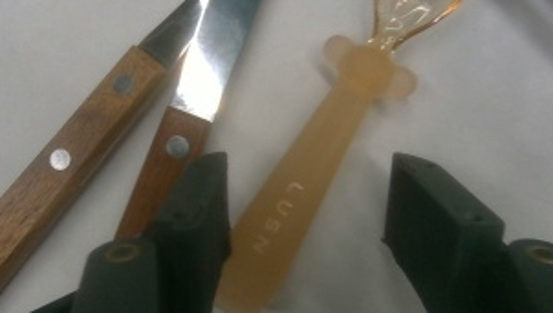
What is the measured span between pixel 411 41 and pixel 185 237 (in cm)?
9.1

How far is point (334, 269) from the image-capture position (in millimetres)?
113

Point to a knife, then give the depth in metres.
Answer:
[200,74], 0.111 metres

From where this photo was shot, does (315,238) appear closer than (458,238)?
No

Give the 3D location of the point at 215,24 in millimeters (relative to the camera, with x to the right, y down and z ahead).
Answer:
(-18, -38, 113)

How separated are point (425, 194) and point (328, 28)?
0.065m

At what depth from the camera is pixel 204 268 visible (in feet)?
0.226

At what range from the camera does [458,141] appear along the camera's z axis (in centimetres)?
11.5

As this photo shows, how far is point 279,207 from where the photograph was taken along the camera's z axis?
0.324 feet

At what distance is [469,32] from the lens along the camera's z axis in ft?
0.389

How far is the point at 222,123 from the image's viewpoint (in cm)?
11.9

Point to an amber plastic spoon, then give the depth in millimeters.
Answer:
(297, 202), 99 millimeters

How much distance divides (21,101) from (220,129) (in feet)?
0.212

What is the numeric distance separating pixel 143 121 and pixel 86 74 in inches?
0.99

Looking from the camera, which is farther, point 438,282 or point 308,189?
point 308,189

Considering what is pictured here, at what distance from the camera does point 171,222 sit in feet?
0.220

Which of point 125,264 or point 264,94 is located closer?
point 125,264

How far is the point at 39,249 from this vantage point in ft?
0.385

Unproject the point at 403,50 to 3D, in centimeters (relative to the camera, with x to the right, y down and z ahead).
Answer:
(3.8, -3.2, 11.9)
